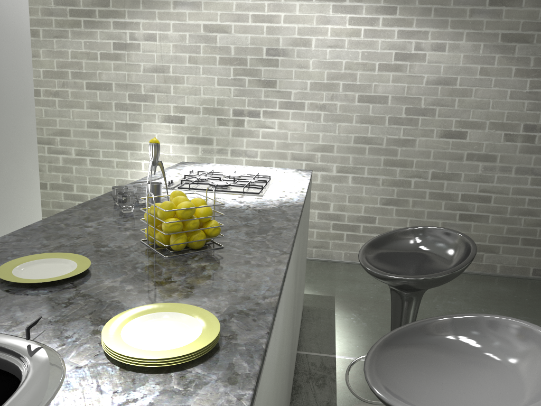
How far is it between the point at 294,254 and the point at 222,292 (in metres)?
0.55

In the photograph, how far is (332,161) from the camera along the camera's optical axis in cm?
410

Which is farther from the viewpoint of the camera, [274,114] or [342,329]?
[274,114]

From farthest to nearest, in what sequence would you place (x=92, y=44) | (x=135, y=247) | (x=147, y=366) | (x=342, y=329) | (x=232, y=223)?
(x=92, y=44) → (x=342, y=329) → (x=232, y=223) → (x=135, y=247) → (x=147, y=366)

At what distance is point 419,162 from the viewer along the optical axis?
4015 mm

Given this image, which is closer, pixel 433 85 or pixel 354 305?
pixel 354 305

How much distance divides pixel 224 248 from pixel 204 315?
51cm

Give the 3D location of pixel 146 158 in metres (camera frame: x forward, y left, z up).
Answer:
(4.31, 1.14, 0.41)

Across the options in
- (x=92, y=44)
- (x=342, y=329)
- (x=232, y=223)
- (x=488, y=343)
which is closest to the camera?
(x=488, y=343)

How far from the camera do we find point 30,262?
123 cm

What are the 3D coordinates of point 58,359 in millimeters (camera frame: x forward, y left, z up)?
(812, 367, -271)

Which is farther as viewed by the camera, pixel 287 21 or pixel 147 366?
pixel 287 21

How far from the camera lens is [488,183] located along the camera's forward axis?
3.98 m

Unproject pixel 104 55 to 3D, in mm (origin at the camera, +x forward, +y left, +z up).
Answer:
(4158, 1475, 1310)

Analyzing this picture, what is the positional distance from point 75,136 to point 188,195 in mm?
2679

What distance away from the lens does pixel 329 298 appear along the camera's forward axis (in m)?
3.48

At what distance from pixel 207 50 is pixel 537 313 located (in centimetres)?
332

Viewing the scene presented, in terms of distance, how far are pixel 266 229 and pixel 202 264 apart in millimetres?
424

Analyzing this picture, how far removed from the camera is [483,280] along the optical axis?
158 inches

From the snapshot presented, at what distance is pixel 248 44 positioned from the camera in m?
3.98

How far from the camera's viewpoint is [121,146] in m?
4.32

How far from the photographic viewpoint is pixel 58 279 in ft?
3.66

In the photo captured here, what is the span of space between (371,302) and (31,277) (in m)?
2.73
